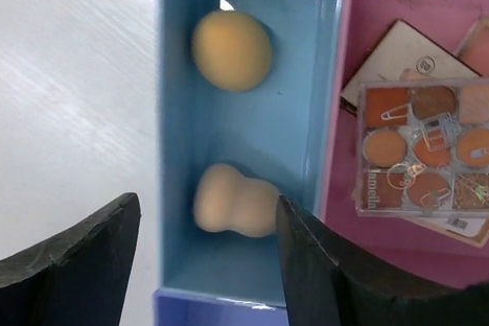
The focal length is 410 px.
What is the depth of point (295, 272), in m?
0.11
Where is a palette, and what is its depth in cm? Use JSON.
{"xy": [440, 142], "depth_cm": 18.7}
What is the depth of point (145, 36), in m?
0.24
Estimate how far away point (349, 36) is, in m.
0.22
